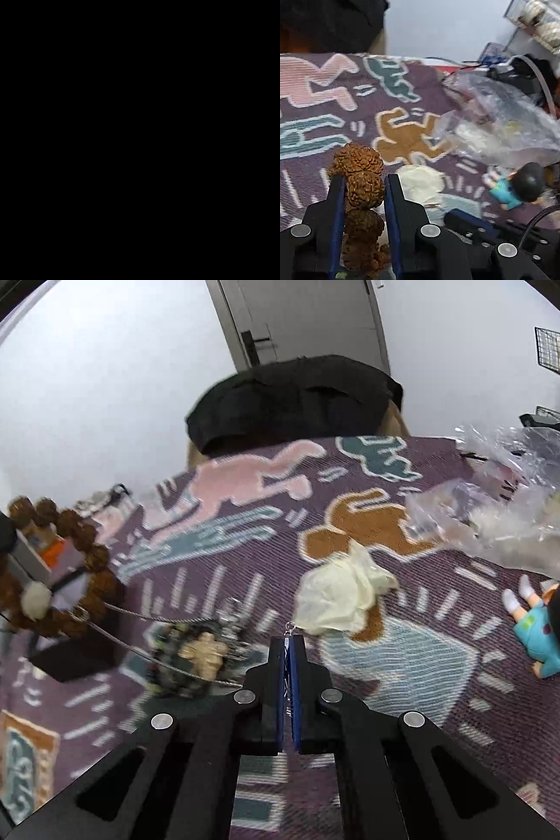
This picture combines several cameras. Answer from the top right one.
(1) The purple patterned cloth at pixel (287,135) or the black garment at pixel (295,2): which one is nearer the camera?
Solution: It looks like the purple patterned cloth is nearer.
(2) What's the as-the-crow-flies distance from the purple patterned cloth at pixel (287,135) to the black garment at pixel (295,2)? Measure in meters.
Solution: 0.377 m or so.
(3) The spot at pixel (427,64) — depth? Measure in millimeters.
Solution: 661 mm from the camera.
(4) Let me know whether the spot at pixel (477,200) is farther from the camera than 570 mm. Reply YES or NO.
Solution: NO
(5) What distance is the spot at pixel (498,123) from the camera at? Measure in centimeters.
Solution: Roughly 45.7 cm.
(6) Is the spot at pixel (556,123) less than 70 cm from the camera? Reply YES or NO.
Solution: YES
